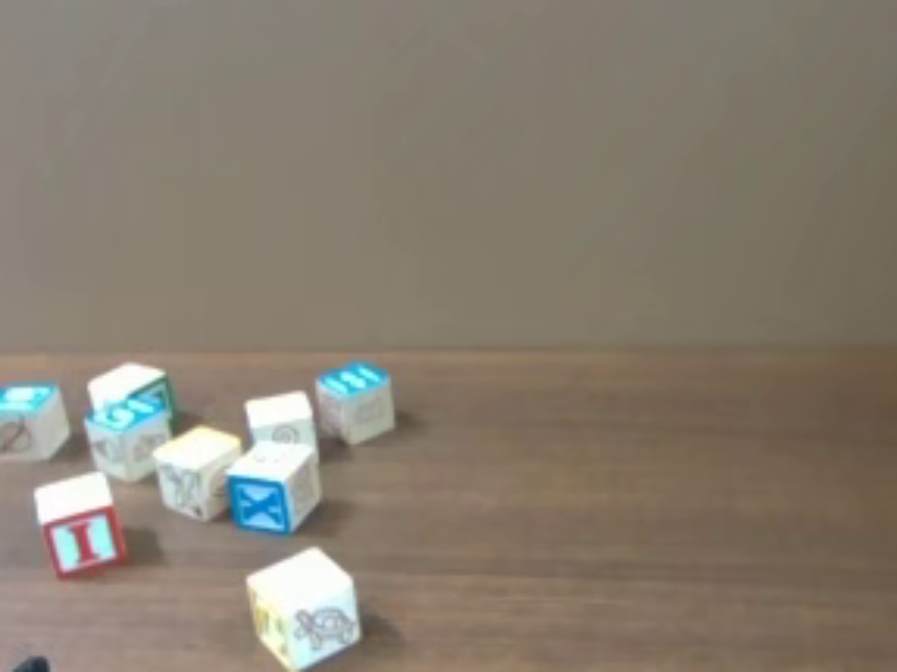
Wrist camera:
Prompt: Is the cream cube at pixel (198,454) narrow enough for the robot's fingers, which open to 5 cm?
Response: Yes

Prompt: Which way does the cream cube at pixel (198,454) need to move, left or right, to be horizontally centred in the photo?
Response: Right

